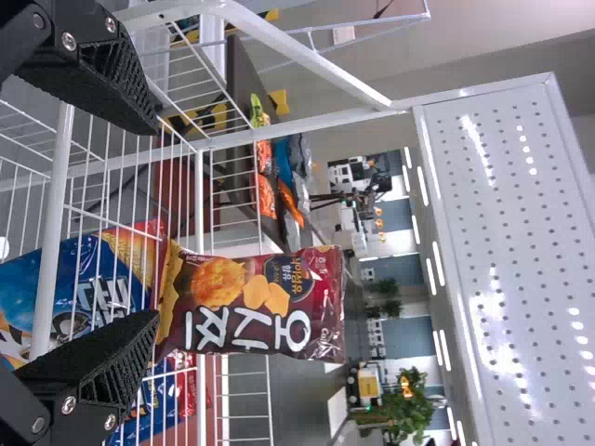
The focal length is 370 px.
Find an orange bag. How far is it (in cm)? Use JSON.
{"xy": [285, 194], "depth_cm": 167.7}
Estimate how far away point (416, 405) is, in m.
6.64
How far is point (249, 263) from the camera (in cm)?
45.9
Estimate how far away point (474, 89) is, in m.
0.51
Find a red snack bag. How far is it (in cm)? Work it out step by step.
Pixel: (267, 304)
Edges: (164, 304), (342, 304)
Apparent span = 342 - 164 = 178 px
True span ≈ 22.9 cm
Depth = focal length × true span / apparent span = 370 × 22.9 / 178 = 47.6 cm
